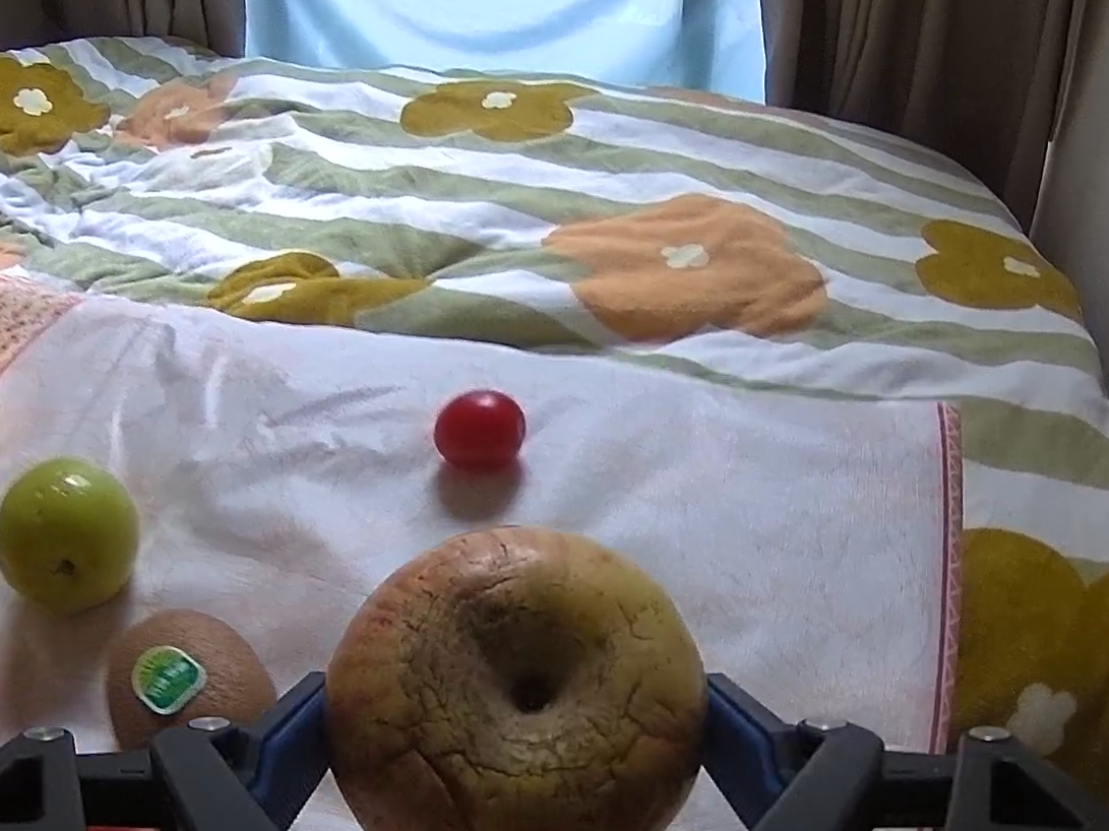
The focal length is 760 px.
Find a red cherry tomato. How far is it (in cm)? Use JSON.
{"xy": [483, 424], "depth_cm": 26.7}
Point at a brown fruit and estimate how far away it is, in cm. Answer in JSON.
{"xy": [516, 690], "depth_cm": 11.1}
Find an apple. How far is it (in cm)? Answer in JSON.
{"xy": [65, 525], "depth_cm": 21.5}
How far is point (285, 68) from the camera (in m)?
1.131
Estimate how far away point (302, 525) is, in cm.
26.1
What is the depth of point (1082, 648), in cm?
38.5
